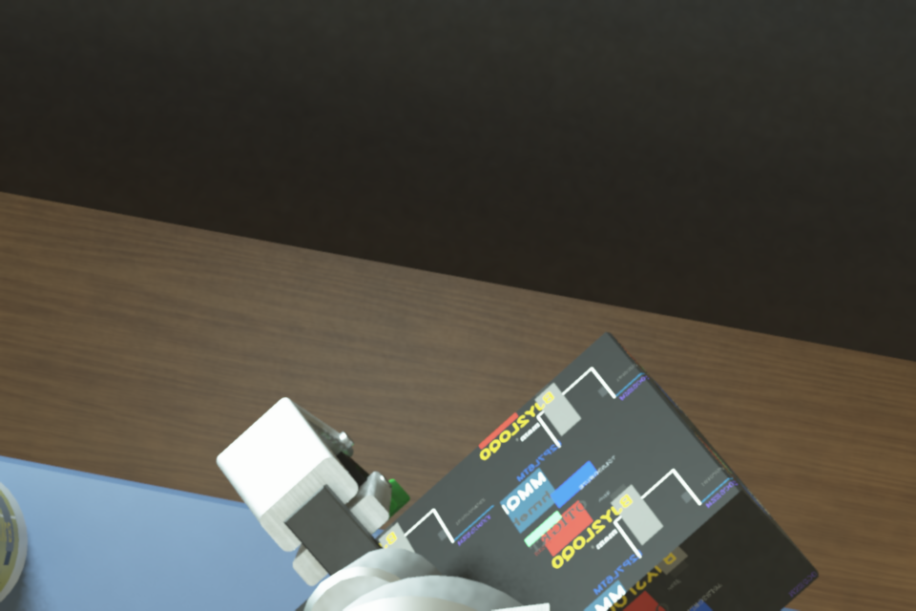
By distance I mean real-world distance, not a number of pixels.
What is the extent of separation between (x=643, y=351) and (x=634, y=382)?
1.059 m

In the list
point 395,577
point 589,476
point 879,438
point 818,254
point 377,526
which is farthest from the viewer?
point 879,438

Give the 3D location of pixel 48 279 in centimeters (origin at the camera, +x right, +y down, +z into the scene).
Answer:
(-29.6, -1.9, 177.9)

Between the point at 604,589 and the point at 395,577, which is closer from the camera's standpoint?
the point at 395,577

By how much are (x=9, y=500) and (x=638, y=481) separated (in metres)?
0.332

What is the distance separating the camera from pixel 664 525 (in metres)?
0.648

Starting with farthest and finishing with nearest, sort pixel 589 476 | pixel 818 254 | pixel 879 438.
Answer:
pixel 879 438, pixel 818 254, pixel 589 476

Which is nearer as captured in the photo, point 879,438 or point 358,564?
point 358,564

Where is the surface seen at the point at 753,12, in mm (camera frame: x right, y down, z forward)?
(101, -100, 843)

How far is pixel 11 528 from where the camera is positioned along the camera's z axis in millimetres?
905

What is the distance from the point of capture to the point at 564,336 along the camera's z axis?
175.6 centimetres

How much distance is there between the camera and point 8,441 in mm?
1767

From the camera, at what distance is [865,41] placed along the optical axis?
853 millimetres

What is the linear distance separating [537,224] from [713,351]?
0.351 metres

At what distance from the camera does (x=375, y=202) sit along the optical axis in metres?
1.474

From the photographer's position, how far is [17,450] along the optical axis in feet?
5.794

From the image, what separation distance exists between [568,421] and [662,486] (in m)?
0.053

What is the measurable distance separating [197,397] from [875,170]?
2.590 ft

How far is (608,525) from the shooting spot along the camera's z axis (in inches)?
26.09

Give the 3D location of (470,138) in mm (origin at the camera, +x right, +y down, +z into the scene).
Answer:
(6, -81, 1194)

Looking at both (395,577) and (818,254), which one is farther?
(818,254)

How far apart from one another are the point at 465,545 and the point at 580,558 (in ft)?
0.155

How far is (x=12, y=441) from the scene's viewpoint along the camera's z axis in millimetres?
1767
